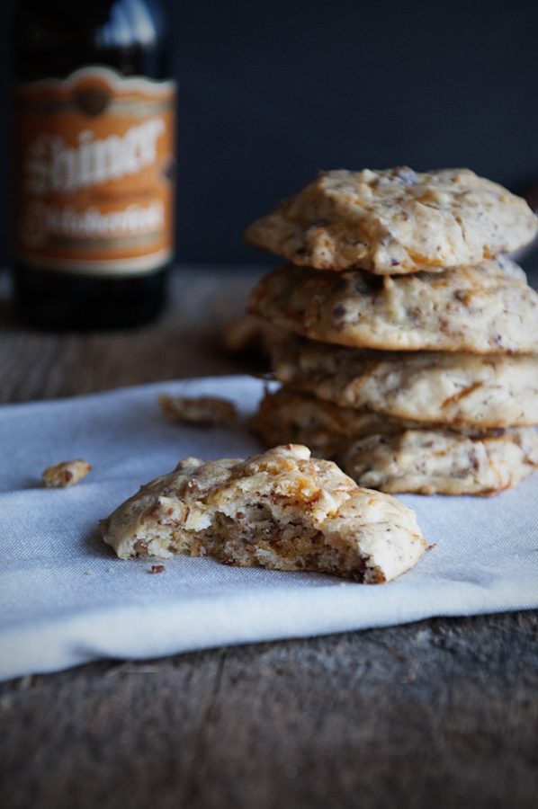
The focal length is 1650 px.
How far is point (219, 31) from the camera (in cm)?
71.3
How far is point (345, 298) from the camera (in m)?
0.446
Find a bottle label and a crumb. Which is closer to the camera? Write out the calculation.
Bottle label: pixel (95, 173), depth ≈ 62.0 cm
Crumb: pixel (199, 410), depth ≈ 51.2 cm
Depths: 51.2 < 62.0
Closer to the camera: crumb
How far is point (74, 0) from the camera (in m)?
0.598
